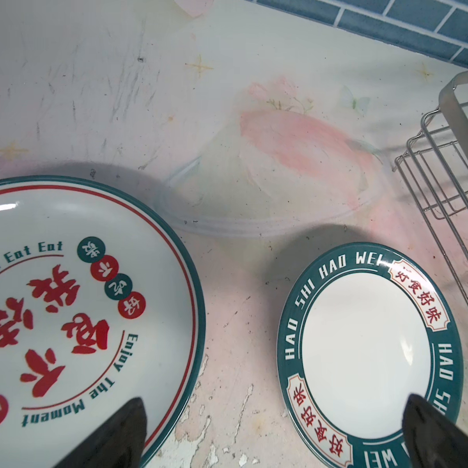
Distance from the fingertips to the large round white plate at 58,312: 173 mm.
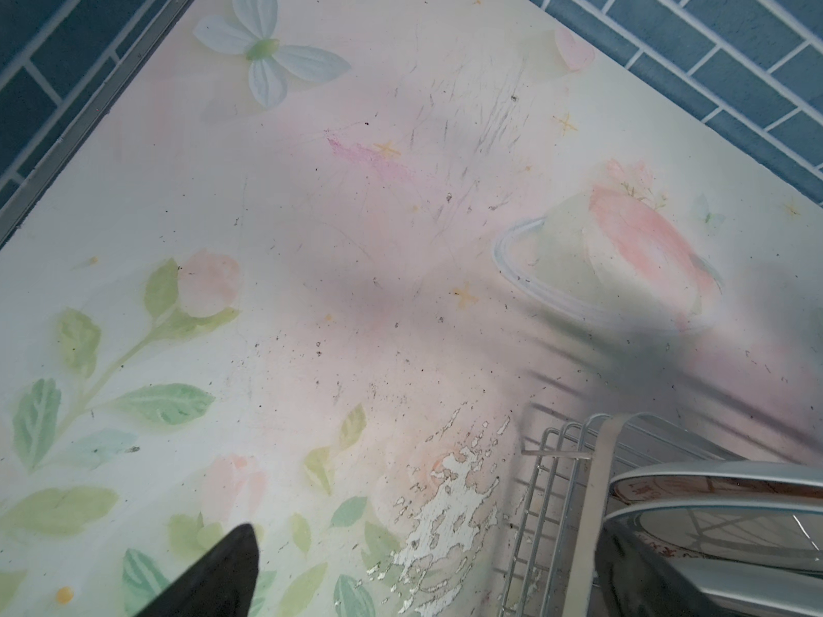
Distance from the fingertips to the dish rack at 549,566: 235 mm.
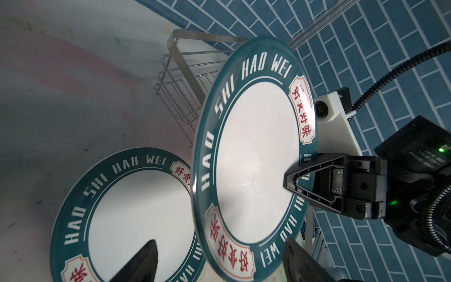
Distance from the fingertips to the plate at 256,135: 85 mm.
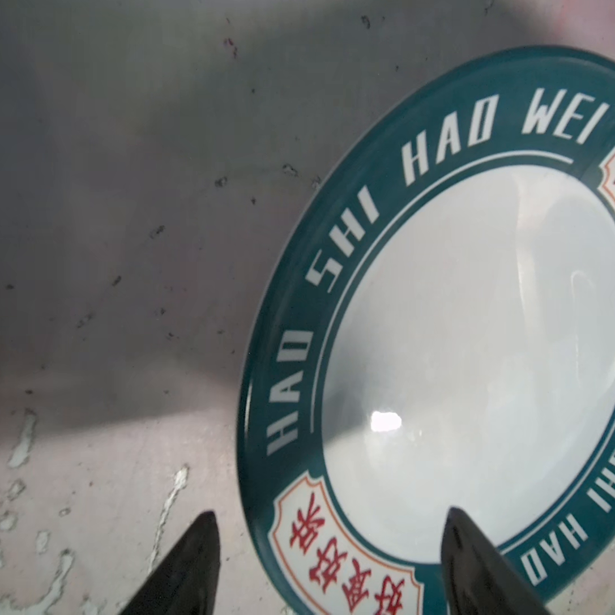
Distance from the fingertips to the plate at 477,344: 82 mm.
